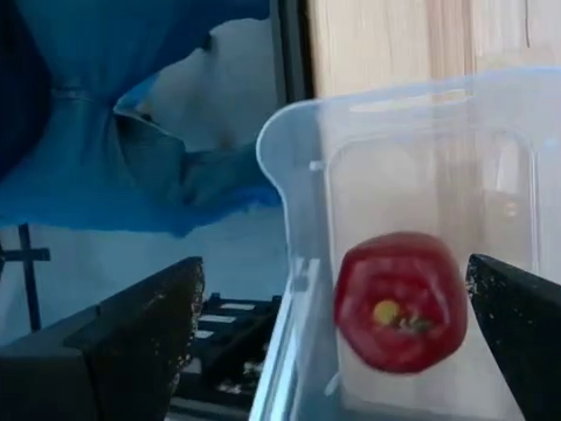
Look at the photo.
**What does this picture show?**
A close-up view from a gripper shows a round red object, apparently an apple, in or over a clear container on a pale wooden surface, with blue cloth-like material off to the left.

**please estimate depth for point (253, 255)
Give it in centimeters. A rough figure will do.**
111 cm

**Camera distance of point (173, 329) (centimeters)? A rough figure will do.**
8 cm

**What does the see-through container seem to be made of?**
It seems to be made of clear plastic.

**Of point (516, 109) and the red apple at (401, 301), is the latter farther from the camera?**
No

